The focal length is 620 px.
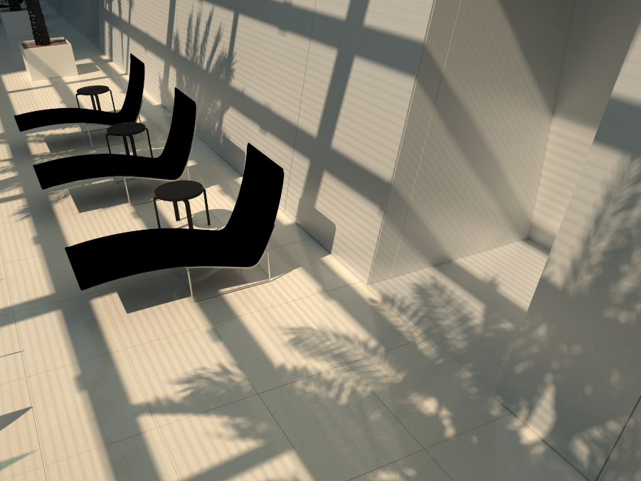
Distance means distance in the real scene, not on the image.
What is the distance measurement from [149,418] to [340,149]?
3.46m

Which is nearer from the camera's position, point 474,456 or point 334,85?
point 474,456

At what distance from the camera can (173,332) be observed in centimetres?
564

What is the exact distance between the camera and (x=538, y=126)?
652cm

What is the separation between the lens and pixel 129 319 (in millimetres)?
5850

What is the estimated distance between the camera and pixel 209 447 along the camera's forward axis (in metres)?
4.33

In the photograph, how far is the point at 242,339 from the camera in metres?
5.52

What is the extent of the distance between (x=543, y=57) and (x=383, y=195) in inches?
77.5

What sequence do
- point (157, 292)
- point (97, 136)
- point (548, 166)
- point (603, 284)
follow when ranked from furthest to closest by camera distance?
point (97, 136), point (548, 166), point (157, 292), point (603, 284)

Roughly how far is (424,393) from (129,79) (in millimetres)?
8381

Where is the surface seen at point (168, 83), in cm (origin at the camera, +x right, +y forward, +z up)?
(-280, 1206, 283)

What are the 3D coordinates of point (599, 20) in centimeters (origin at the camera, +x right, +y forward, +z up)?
(246, 589, 191)

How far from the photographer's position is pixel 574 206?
415cm

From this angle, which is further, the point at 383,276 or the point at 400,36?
the point at 383,276

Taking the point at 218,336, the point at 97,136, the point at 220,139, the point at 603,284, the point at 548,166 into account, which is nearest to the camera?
the point at 603,284

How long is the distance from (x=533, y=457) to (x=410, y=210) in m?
2.77

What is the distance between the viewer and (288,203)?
7.83 m

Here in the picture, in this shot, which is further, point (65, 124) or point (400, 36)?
point (65, 124)

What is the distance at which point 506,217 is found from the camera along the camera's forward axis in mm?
6854

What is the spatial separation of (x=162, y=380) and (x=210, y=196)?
3868 mm

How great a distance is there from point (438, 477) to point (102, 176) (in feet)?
18.9

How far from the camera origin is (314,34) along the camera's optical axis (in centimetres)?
717

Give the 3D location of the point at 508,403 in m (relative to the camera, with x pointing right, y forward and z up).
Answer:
(1.44, 4.61, -1.24)
